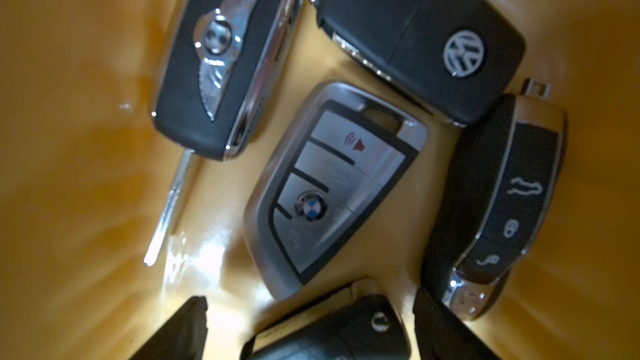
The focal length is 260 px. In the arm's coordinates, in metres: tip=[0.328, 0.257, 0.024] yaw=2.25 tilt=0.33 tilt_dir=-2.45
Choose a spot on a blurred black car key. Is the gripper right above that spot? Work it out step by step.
Blurred black car key: pixel (325, 349)
Going straight down, the gripper lands at: (306, 289)
Gap right in the image ~ 0.006 m
Gap up in the image ~ -0.011 m
Image right, in the arm's axes = (cos(yaw), sin(yaw)) = (cos(2.25), sin(2.25)) = (-0.628, 0.778)
Image up, in the arm's axes = (-sin(yaw), cos(yaw)) = (-0.778, -0.628)
Move = gap right * image right + gap up * image up = 0.006 * (-0.628, 0.778) + (-0.011) * (-0.778, -0.628) = (0.005, 0.012) m
Target = tip + move = (0.328, 0.257) + (0.005, 0.012) = (0.333, 0.269) m
Length of the move = sqrt(0.005**2 + 0.012**2) = 0.013 m
Lined up (within 0.02 m)? 0.013 < 0.02, so yes
